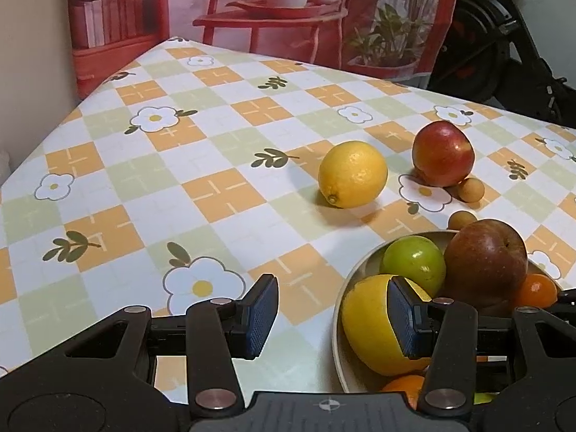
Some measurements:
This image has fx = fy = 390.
If a laser dot intended for the small brown round fruit at pixel <472, 189> fell on the yellow lemon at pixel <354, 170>, would the dot be off to the left or right of where it should be?
Left

Cropping away the half of the image with the small brown round fruit at pixel <472, 189>, which half would be kept, left or right?
Left

With x increasing toward the image's left edge, which of the red apple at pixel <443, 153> or the yellow lemon has the smaller x?
The red apple

